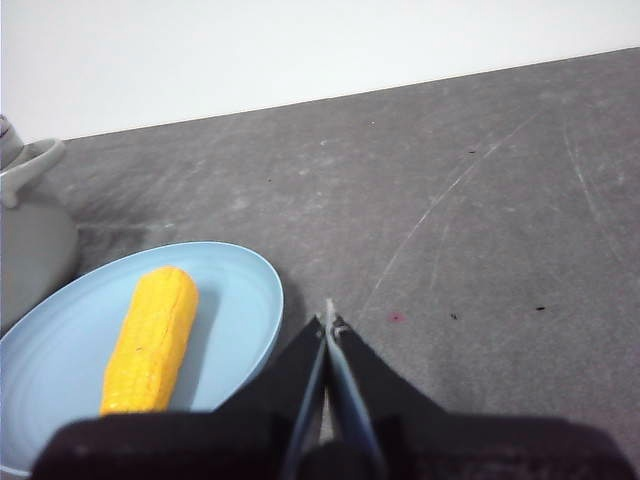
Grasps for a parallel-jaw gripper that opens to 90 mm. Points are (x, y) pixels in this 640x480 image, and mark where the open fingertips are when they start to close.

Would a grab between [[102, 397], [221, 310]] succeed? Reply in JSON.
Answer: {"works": true}

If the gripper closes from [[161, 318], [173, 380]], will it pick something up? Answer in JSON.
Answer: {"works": false, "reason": "too_narrow"}

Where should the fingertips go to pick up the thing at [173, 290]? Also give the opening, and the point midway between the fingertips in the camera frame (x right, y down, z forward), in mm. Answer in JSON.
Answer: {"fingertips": [[97, 382], [231, 318]], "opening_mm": 89, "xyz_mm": [-106, 72, 298]}

